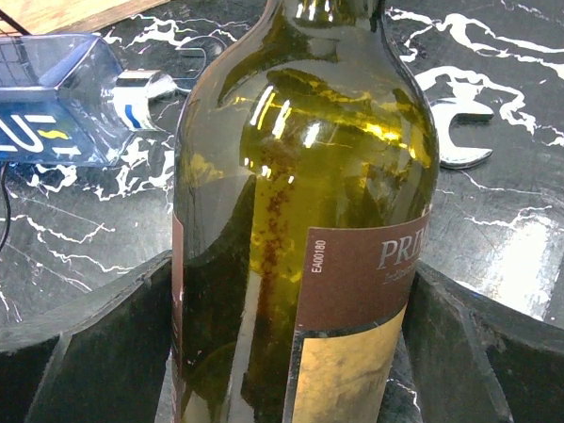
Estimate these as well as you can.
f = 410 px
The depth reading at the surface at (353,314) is 95 mm.
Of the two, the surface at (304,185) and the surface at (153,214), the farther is the surface at (153,214).
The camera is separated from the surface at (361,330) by 98 mm.
